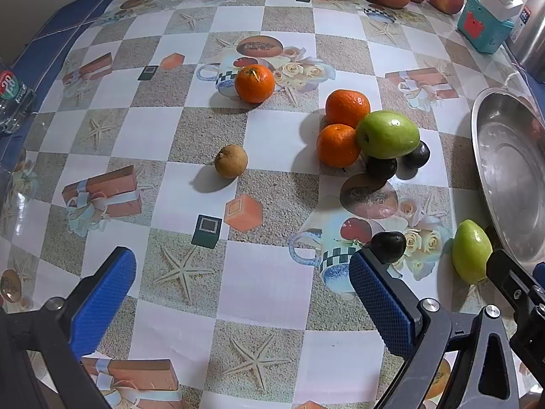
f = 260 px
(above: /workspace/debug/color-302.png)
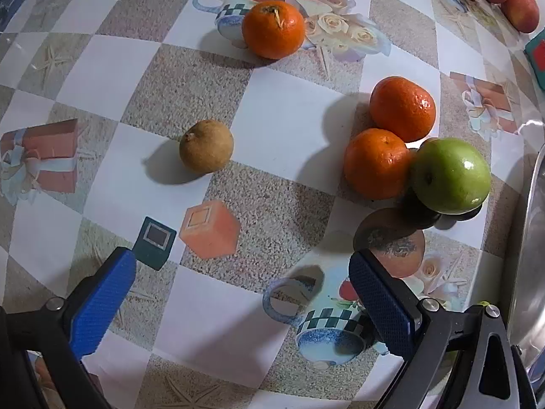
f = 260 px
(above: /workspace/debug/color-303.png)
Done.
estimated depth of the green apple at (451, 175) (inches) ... 3.1
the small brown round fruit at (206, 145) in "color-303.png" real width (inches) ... 1.0
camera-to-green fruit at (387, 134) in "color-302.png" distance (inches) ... 6.0
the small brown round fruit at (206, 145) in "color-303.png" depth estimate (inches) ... 4.5
